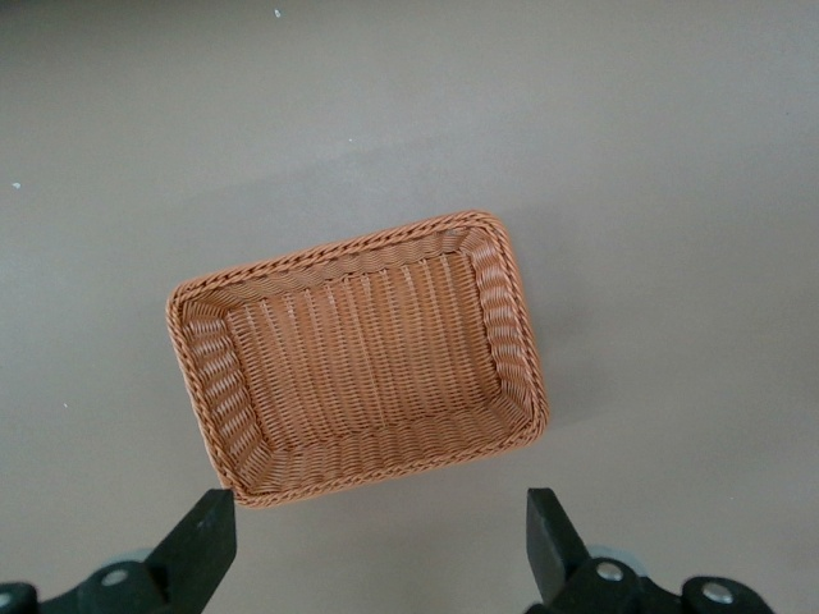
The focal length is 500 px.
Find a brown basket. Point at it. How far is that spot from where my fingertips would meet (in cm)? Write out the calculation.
Where the fingertips would meet: pixel (382, 499), depth ≈ 16.4 cm
Brown basket: pixel (374, 357), depth ≈ 54.7 cm
Forward = object depth - fingertip depth = 54.7 - 16.4 = 38.3 cm
Right of the fingertips ≈ -3.3 cm
Down from the fingertips ≈ -1.3 cm
Total distance = sqrt(forward^2 + right^2 + down^2) = sqrt(38.3^2 + (-3.3)^2 + (-1.3)^2) = 38.5 cm
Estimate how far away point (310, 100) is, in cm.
51.4
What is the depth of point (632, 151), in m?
0.524
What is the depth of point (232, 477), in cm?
50.8
